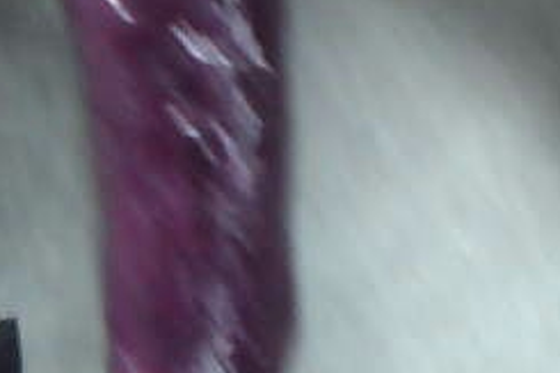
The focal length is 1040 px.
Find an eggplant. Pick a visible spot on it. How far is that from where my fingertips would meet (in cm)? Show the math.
Where the fingertips would meet: pixel (373, 348), depth ≈ 13.3 cm
Eggplant: pixel (186, 252), depth ≈ 17.8 cm
Ahead = object depth − fingertip depth = 17.8 − 13.3 = 4.5 cm
Right of the fingertips ≈ -3.2 cm
Down from the fingertips ≈ -0.7 cm
Distance = √(ahead² + right² + down²) = √(4.5² + (-3.2)² + (-0.7)²) = 5.6 cm
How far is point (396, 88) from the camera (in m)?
0.210
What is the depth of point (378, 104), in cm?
21.1
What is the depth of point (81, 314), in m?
0.215
